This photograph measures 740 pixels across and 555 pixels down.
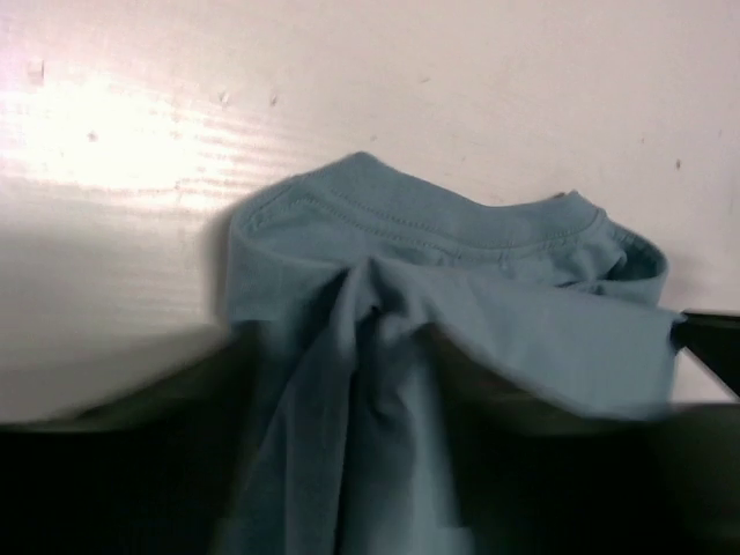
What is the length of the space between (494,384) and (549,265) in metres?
0.157

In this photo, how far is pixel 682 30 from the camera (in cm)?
30.9

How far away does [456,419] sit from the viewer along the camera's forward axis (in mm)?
93

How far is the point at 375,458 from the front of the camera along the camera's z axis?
0.481 ft

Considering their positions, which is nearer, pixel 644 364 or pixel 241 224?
pixel 241 224

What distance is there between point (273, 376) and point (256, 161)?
0.075m

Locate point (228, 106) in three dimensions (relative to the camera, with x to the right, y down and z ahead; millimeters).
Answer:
(-45, -59, 152)

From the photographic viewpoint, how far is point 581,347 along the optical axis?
0.721 ft

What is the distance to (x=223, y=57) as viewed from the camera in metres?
0.149

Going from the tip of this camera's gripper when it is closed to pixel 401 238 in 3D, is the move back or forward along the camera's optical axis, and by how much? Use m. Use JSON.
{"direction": "forward", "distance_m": 0.035}

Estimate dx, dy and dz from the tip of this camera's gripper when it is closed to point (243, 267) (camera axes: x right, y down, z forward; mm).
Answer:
(-35, -22, 4)

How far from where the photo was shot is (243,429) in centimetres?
11.7

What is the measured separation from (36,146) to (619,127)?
0.301m

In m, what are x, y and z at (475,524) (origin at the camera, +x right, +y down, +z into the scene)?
(0.020, 0.042, 0.079)

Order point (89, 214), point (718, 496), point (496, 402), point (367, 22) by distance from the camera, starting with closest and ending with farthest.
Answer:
point (718, 496), point (496, 402), point (89, 214), point (367, 22)

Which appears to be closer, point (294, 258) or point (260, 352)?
point (260, 352)

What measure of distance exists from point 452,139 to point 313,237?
0.088 m

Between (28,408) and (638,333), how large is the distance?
10.64 inches

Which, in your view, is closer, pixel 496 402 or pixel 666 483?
pixel 666 483

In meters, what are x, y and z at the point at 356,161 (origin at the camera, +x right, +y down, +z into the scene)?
(-0.002, -0.047, 0.178)

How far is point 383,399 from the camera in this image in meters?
0.148

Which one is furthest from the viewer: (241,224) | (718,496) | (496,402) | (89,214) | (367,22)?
(367,22)

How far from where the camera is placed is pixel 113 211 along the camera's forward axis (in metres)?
0.137

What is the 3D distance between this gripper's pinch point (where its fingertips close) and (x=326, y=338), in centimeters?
0.8

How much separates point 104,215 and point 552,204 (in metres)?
0.207

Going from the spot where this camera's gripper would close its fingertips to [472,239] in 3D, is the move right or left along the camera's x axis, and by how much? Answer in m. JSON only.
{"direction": "right", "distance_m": 0.055}

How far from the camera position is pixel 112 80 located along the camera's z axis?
0.133 meters
